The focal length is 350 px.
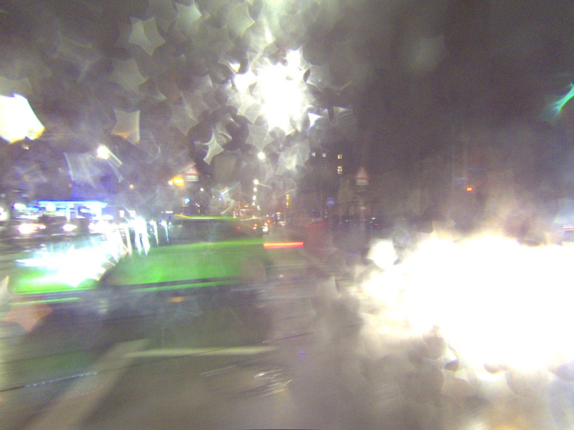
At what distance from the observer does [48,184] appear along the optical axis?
7086 centimetres

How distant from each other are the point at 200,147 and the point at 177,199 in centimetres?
318

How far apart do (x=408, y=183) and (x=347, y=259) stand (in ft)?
90.0

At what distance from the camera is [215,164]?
68.5 feet

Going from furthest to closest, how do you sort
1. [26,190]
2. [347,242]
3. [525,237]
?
[26,190]
[347,242]
[525,237]

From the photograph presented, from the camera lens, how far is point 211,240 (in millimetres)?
5831

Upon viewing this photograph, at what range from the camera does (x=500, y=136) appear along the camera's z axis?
95.2 feet

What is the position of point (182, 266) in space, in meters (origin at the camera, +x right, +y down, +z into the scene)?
(-1.66, 0.78, 5.55)

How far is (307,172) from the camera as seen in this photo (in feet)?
218

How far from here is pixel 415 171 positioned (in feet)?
111

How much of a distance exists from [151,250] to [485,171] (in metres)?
29.9

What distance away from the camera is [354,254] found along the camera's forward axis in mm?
12694

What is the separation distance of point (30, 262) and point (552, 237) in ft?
39.0

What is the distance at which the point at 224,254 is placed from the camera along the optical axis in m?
5.90

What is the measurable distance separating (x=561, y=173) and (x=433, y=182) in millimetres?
14885

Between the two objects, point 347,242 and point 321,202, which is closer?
point 347,242

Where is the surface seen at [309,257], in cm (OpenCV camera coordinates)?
(43, 79, 673)

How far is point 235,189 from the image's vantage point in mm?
61450

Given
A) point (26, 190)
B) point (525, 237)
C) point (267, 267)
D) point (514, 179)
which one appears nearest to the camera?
point (525, 237)

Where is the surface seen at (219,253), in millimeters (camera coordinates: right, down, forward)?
(-1137, 614, 5889)

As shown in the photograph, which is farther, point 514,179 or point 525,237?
point 514,179

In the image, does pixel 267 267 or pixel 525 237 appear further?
pixel 267 267

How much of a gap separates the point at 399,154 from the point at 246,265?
3473 cm
